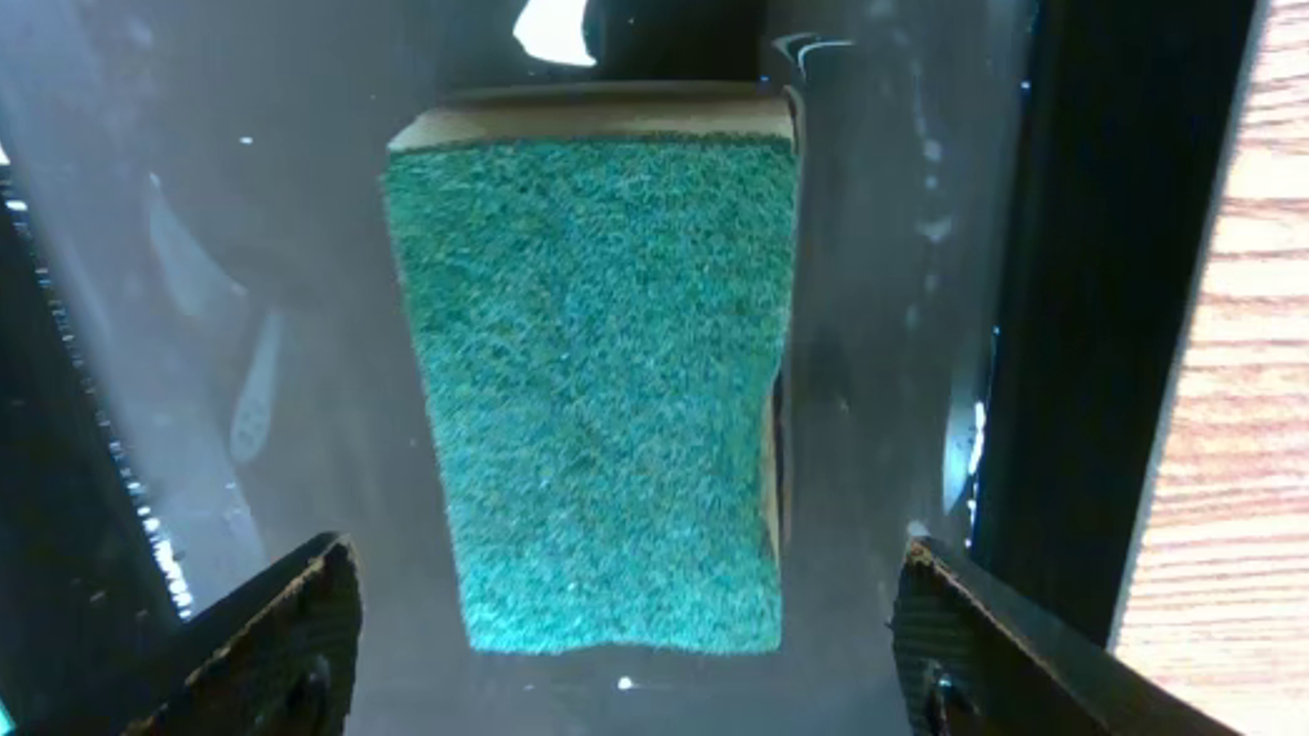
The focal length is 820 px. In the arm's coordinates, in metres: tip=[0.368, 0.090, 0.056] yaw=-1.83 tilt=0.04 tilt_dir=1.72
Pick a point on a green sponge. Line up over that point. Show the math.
Green sponge: pixel (594, 249)
Going straight down, the gripper lands at: (632, 423)
Error right in the picture ≈ -0.005 m
Error up in the picture ≈ 0.028 m
Picture right, in the arm's axes = (cos(yaw), sin(yaw)) = (cos(-1.83), sin(-1.83)) = (-0.256, -0.967)
Picture up, in the arm's axes = (-sin(yaw), cos(yaw)) = (0.967, -0.256)
Move = error right × picture right + error up × picture up = -0.005 × (-0.256, -0.967) + 0.028 × (0.967, -0.256) = (0.028, -0.002) m
Target = tip + move = (0.368, 0.090) + (0.028, -0.002) = (0.396, 0.088) m
Length of the move = √(0.028² + (-0.002)²) = 0.028 m
Lined up to begin with (within 0.02 m)? 0.028 ≥ 0.02, so no
